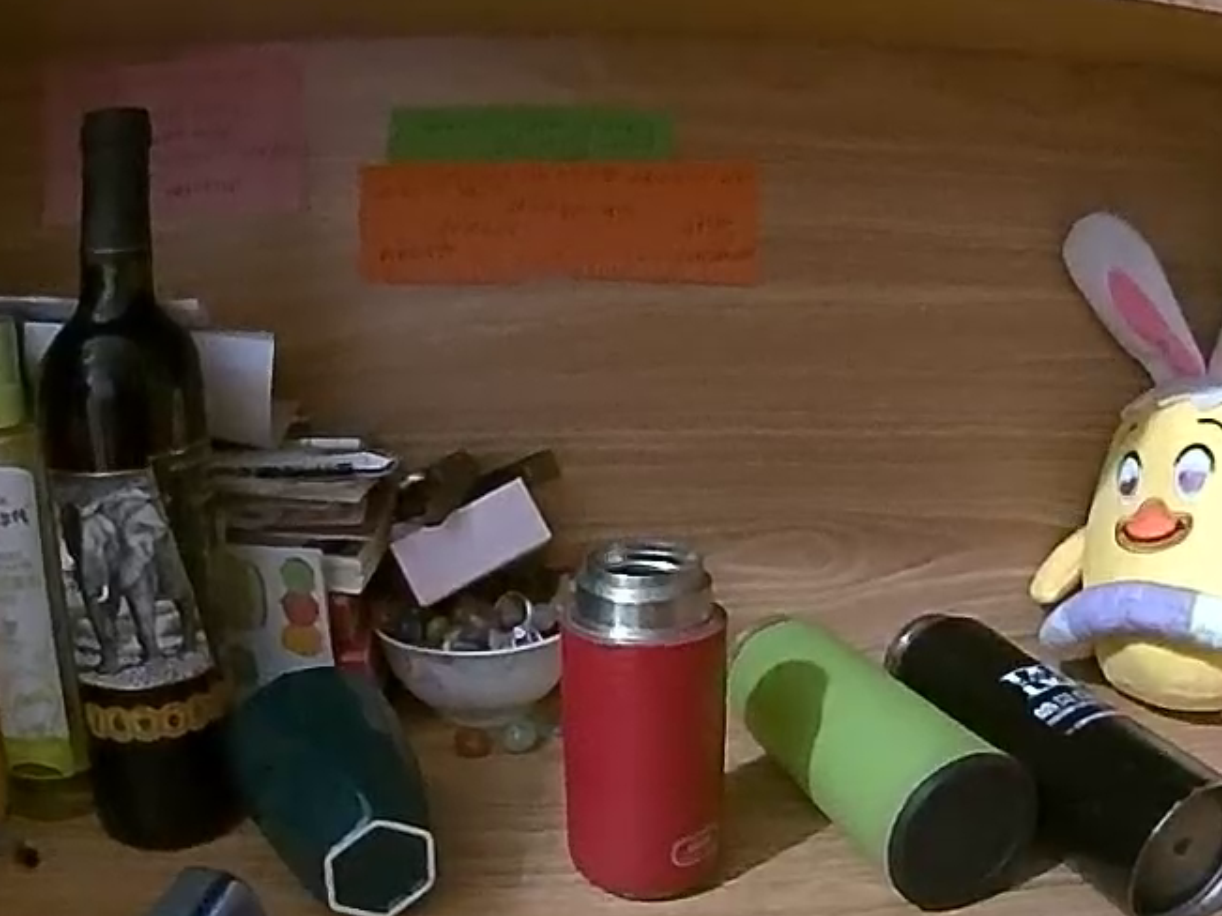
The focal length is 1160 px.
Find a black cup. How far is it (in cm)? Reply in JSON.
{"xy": [1074, 774], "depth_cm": 43.3}
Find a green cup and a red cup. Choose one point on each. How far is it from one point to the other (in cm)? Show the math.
Green cup: at (875, 763), depth ≈ 43.4 cm
Red cup: at (642, 738), depth ≈ 41.0 cm
Offset in the image plane ≈ 8.7 cm
Depth offset = 43.4 − 41.0 = 2.4 cm
Distance = √(offset in the image plane² + depth offset²) = √(8.7² + 2.4²) = 9.0 cm
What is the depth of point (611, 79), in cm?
56.4
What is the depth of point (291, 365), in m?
0.574
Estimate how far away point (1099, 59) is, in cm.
56.4
